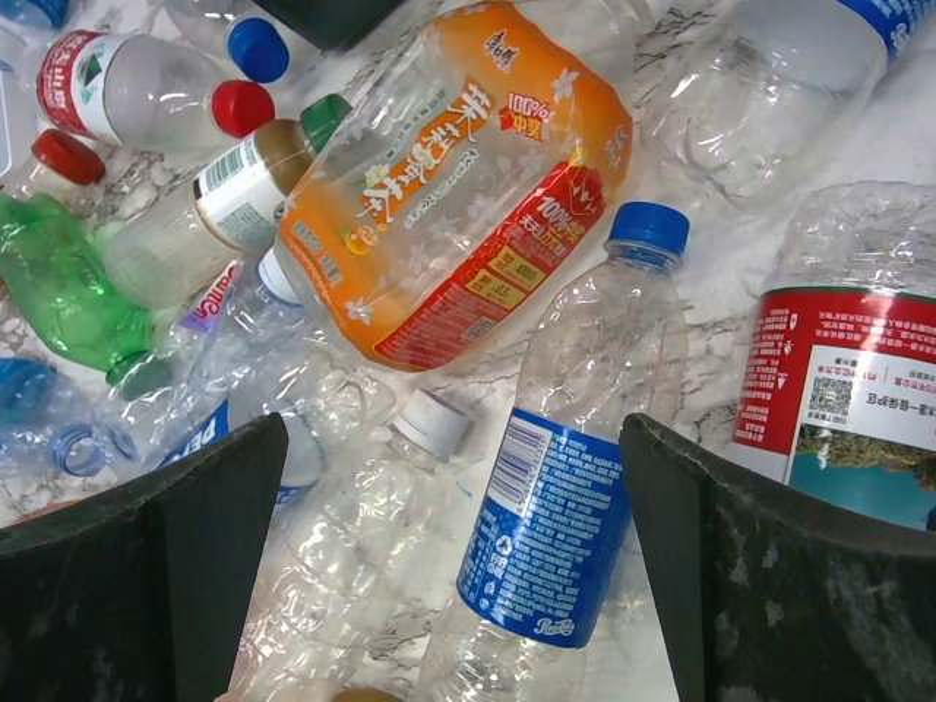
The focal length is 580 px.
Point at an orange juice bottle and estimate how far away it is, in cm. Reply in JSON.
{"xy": [478, 161], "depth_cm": 22.0}
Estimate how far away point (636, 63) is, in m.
0.26
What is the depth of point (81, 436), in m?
0.36
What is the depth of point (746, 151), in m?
0.24
